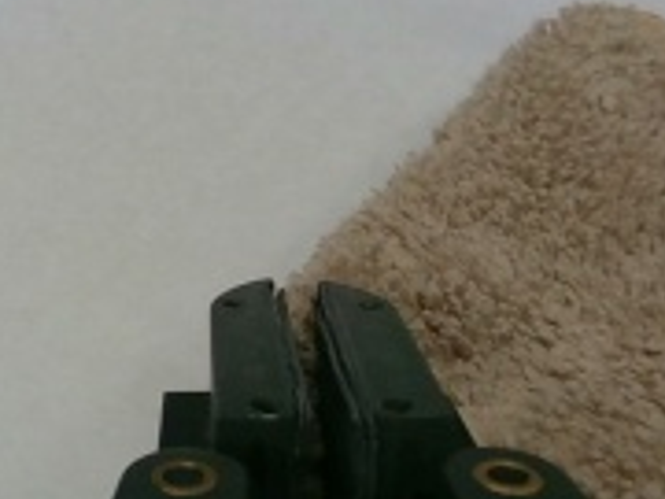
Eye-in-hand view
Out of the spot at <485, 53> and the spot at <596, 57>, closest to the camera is the spot at <596, 57>.
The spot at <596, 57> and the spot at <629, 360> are 7 cm apart.
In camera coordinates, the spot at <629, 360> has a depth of 10 cm.
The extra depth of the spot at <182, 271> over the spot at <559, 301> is 5 cm.
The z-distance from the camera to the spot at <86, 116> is 18 cm.
